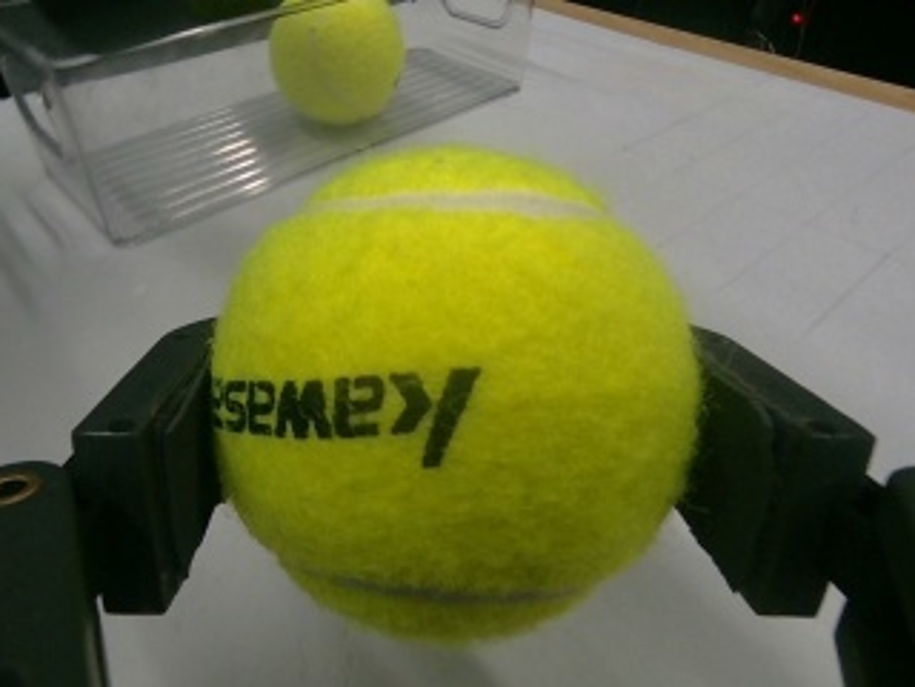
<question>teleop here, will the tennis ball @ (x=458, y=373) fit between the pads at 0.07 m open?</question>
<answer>yes</answer>
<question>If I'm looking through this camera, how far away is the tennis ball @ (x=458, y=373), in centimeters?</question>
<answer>5.4 cm</answer>
